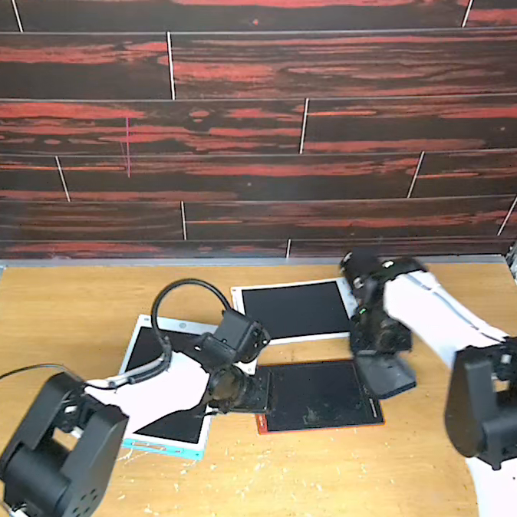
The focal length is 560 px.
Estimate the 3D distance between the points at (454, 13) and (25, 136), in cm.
73.3
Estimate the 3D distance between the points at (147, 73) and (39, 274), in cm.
51.3
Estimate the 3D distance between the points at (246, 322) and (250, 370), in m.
0.124
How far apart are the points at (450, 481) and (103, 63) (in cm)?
87.6
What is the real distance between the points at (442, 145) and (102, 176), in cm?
63.3
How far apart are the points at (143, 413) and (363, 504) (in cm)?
47.5
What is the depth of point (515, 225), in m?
1.194
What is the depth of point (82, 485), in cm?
51.2
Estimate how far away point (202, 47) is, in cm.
88.0
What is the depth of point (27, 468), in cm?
53.2
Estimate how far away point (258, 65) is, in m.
0.898
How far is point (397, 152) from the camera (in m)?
1.032
